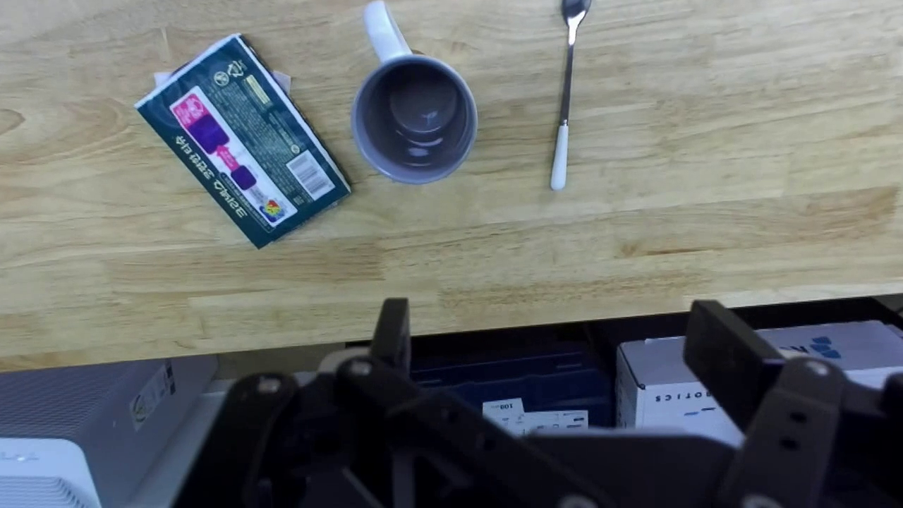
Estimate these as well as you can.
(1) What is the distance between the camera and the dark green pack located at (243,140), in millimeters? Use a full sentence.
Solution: The dark green pack located at (243,140) appears at a camera distance of 443mm.
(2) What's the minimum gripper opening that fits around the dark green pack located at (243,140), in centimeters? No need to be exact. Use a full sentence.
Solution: The dark green pack located at (243,140) is approximately 11cm in width.
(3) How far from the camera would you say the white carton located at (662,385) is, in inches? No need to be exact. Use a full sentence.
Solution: Relative to the camera, the white carton located at (662,385) sits at a depth of 30in.
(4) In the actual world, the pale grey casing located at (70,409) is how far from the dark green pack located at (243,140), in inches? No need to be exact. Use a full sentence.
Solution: The 3D distance between the pale grey casing located at (70,409) and the dark green pack located at (243,140) comes to 33in.
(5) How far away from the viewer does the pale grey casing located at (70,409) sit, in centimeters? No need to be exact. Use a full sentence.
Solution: In camera coordinates, the pale grey casing located at (70,409) has a depth of 97cm.
